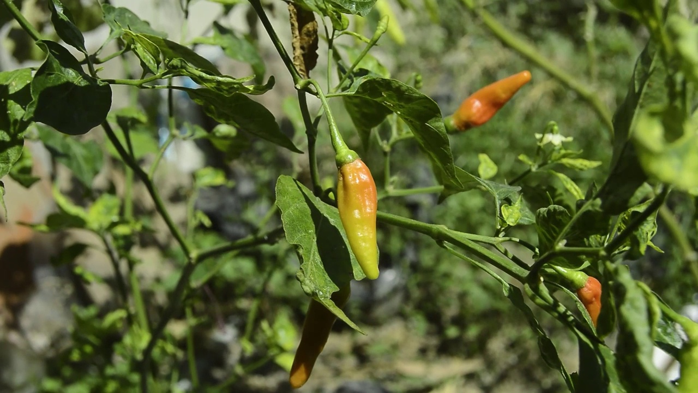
Q: Actual length of the pepper stem at x=334, y=131, please.
a) 1.7 cm
b) 3.0 cm
c) 9.4 cm
d) 5.3 cm
A: b
Q: Would the ripening chili pepper at x=359, y=214 make it through a 3 cm-wide passage?
a) Yes
b) No
A: a
Q: Calculate the distance from the pepper stem at x=334, y=131 to the ripening chili pepper at x=359, y=214.
a) 3.0 cm
b) 5.1 cm
c) 8.5 cm
d) 1.8 cm
A: a
